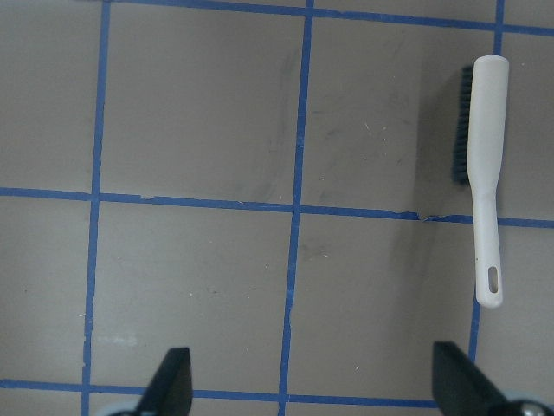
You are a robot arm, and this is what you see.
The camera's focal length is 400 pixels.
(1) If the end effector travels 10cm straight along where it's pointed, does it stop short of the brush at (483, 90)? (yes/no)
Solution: yes
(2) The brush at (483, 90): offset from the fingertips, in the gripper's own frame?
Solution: right: 21.1cm, up: 15.8cm, forward: 30.2cm
